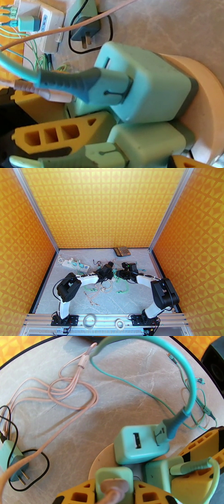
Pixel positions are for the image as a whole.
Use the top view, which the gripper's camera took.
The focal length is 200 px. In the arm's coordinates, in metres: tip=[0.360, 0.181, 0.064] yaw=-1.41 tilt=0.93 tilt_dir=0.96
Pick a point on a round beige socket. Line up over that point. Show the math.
Round beige socket: pixel (211, 103)
Where the gripper would land: (143, 156)
Gap right in the image ≈ 0.021 m
Gap up in the image ≈ 0.025 m
Image right, in the arm's axes = (cos(yaw), sin(yaw)) = (cos(-1.41), sin(-1.41)) = (0.160, -0.987)
Image up, in the arm's axes = (-sin(yaw), cos(yaw)) = (0.987, 0.160)
Move = gap right * image right + gap up * image up = 0.021 * (0.160, -0.987) + 0.025 * (0.987, 0.160) = (0.028, -0.017) m
New position = tip + move = (0.360, 0.181) + (0.028, -0.017) = (0.388, 0.164) m
Distance to move = sqrt(0.028^2 + (-0.017)^2) = 0.033 m
Lined up already (within 0.02 m)? 0.033 >= 0.02, so no
